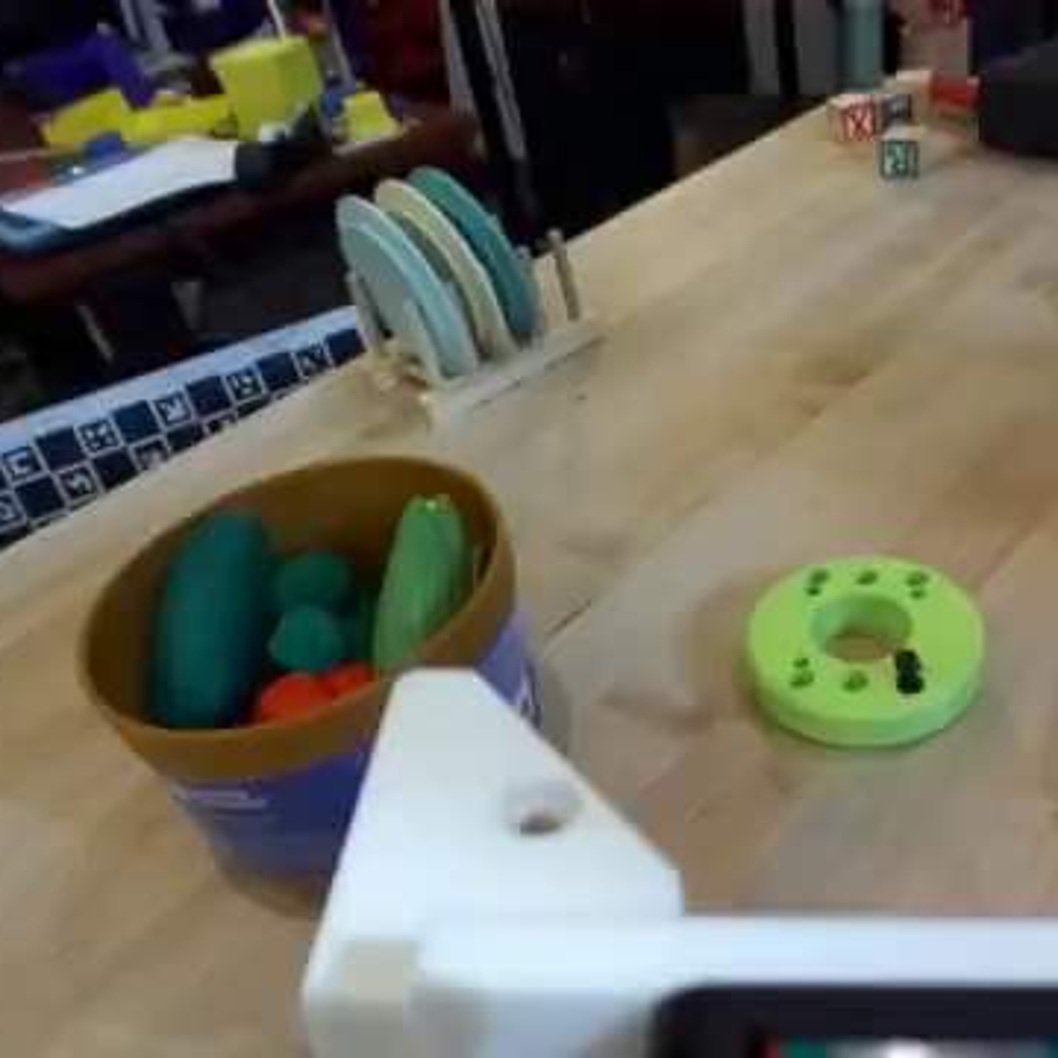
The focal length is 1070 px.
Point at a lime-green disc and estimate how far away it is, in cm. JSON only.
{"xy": [883, 603], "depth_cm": 41.3}
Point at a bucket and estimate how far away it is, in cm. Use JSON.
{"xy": [263, 780], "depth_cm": 30.2}
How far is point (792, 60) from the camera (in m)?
3.413
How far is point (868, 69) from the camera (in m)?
0.977
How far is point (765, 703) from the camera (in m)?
0.394
